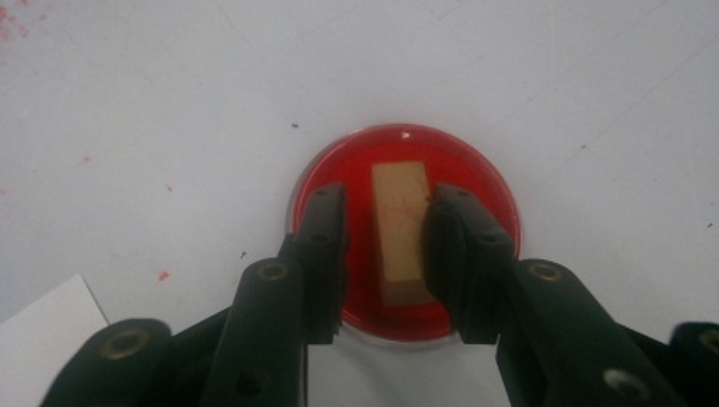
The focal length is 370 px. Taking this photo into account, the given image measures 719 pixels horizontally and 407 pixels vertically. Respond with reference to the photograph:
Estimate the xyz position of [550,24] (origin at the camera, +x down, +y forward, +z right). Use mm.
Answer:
(-88, 178, 94)

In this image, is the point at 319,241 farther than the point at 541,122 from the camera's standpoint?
No

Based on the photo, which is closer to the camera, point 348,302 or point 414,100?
point 348,302

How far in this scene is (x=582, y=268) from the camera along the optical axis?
0.132 metres

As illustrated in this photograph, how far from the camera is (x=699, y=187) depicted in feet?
0.479

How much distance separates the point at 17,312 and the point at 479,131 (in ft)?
0.592

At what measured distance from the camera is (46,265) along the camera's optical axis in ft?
0.423

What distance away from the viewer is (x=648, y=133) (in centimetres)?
15.5

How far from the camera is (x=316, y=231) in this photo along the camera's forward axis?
8.2cm

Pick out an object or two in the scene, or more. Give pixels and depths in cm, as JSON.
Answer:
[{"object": "wooden stamp block", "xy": [401, 224], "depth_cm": 9.6}]

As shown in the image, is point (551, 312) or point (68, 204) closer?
point (551, 312)

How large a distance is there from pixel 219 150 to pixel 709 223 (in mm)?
193

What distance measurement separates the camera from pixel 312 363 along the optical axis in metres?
0.118

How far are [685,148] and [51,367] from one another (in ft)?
0.819

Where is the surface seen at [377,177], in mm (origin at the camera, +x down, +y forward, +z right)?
(-8, 103, 5)

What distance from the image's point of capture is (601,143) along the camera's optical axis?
153 millimetres

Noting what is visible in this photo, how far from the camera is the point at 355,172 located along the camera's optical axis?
0.430 feet

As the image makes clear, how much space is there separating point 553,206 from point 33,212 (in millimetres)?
197
